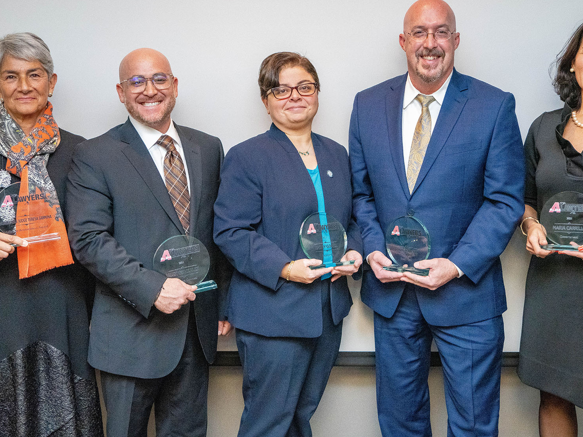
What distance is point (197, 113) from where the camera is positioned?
2.35 m

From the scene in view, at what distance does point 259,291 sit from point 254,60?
1.06m

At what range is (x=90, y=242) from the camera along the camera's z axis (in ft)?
6.07

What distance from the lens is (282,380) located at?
1920 millimetres

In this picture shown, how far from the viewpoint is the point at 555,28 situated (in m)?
2.25

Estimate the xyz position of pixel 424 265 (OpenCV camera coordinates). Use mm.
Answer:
(485, 173, 1852)

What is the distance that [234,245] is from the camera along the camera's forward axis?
188 centimetres

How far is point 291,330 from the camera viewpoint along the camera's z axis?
187 cm

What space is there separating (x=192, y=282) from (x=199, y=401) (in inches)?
21.2

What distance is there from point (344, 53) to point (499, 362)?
146cm

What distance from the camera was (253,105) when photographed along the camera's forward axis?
2.34m

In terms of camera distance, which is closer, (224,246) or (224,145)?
(224,246)

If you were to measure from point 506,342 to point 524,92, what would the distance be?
1149 mm

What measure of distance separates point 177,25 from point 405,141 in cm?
114

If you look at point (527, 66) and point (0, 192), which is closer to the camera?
point (0, 192)

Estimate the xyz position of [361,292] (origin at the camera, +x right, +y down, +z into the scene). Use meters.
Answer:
(0.29, 0.31, 2.11)

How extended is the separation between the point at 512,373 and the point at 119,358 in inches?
68.9

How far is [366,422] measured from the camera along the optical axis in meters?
2.45

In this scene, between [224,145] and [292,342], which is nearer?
[292,342]

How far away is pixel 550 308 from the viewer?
6.43ft

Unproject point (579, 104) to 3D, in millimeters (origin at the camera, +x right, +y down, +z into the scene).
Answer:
(1166, -460, 2054)
